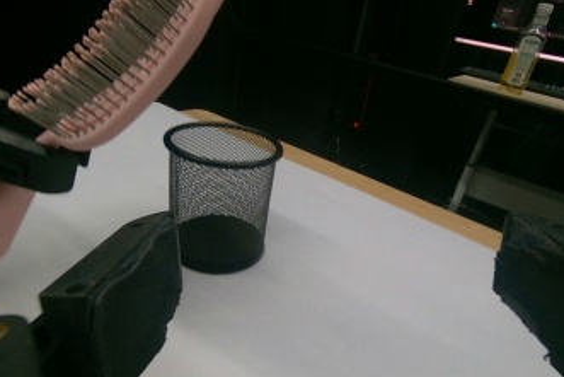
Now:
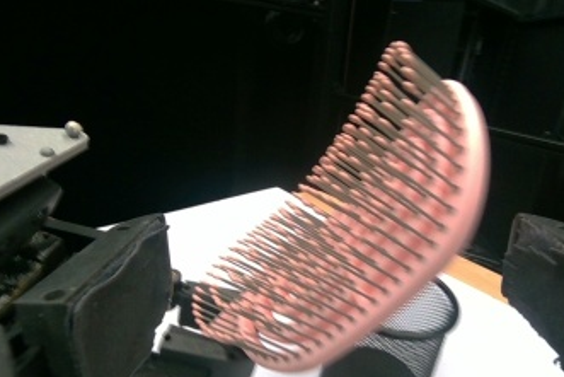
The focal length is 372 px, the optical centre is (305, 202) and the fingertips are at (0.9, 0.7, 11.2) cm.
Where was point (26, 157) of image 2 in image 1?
out of view
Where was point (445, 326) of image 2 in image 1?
[269, 159]
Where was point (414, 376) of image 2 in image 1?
[254, 226]
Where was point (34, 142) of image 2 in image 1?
out of view
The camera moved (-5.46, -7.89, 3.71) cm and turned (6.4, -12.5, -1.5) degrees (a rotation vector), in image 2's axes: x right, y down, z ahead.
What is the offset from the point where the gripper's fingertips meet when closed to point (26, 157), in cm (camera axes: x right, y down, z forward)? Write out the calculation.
Match in image 1: out of view, so can't triangulate
Estimated depth ≈ 12.4 cm
Right of the camera = (x − centre x) × depth / focal length = (26 − 305) × 12.4 / 372 = -9.3 cm
Down from the camera = (y − centre y) × depth / focal length = (157 − 202) × 12.4 / 372 = -1.5 cm
From the fingertips = (right, down, depth) − fingertips = (-9.3, -1.5, 12.4) − (0.9, 0.7, 11.2) = (-10.2, -2.2, 1.2) cm
Between the fingers? no
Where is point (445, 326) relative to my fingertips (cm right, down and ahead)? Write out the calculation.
Match in image 1: (269, 159)
Lens distortion: small
Corrected for the turn = (269, 159) rotated by (-6.4, 12.5, 1.5) degrees = (351, 201)
Shift in y = 201 − 326 = -125 px
Pixels from centre = 201 − 202 = -1 px
Depth = (focal length × move down − pixels from centre × move ahead) / shift = (372 × (-7.89) − (-1) × 3.71) / (-125) = (-2935.08 − (-3.71)) / (-125) = -2931.37 / (-125) = 23.5 cm
Right of the camera = (x − centre x) × depth / focal length = (445 − 305) × 23.5 / 372 = 8.8 cm
Down from the camera = (y − centre y) × depth / focal length = (326 − 202) × 23.5 / 372 = 7.8 cm
From the fingertips = (right, down, depth) − fingertips = (8.8, 7.8, 23.5) − (0.9, 0.7, 11.2) = (7.9, 7.1, 12.3) cm
Between the fingers? no
